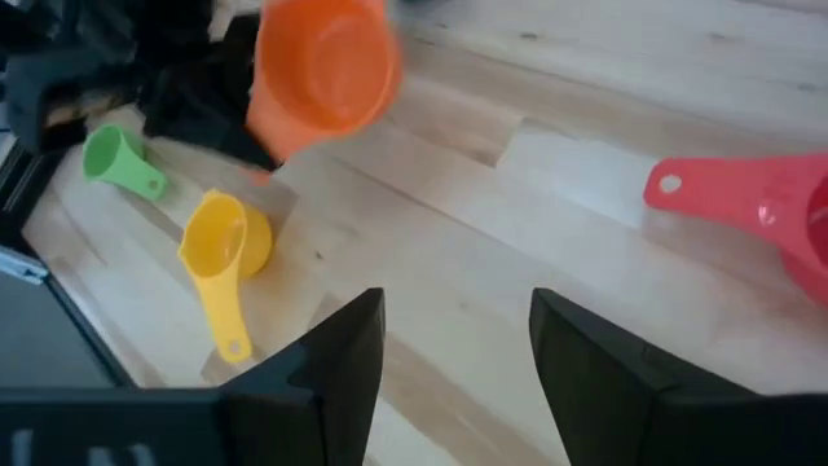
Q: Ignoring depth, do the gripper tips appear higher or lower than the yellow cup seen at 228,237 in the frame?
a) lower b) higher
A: a
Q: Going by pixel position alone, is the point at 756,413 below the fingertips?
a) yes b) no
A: a
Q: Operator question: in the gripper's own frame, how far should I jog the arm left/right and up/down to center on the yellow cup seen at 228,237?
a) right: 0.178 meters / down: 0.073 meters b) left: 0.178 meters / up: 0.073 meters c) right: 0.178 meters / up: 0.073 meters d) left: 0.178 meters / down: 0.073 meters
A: d
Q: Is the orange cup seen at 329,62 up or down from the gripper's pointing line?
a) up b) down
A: a
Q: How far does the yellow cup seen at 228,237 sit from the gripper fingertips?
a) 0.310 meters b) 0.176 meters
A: a
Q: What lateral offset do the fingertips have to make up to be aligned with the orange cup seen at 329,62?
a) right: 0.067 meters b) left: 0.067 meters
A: b
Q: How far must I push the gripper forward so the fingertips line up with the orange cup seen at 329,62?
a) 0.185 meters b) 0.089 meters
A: a
